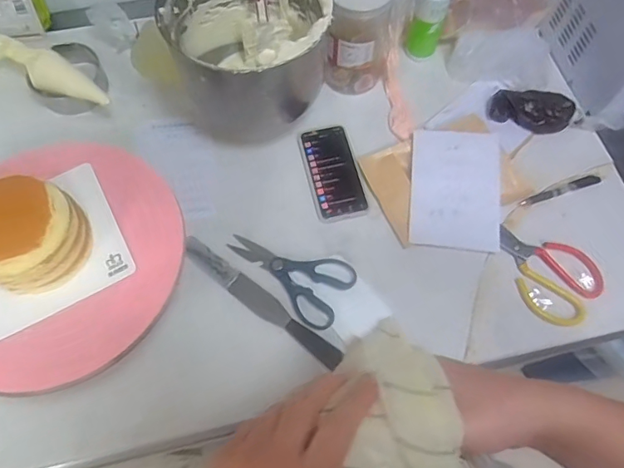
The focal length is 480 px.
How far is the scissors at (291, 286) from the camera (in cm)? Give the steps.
Edges: (227, 244), (357, 279)
True size parallel to the image plane ~ 18.7 cm
Size in pixels = sqrt((357 - 227)**2 + (279 - 244)**2) = 135 px
Depth = focal length * true size / size in pixels = 480 * 18.7 / 135 = 66.5 cm
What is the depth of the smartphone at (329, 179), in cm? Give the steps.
Edges: (319, 128), (345, 218)
True size parallel to the image plane ~ 14.4 cm
Size in pixels = sqrt((345 - 319)**2 + (218 - 128)**2) = 94 px
Depth = focal length * true size / size in pixels = 480 * 14.4 / 94 = 73.5 cm
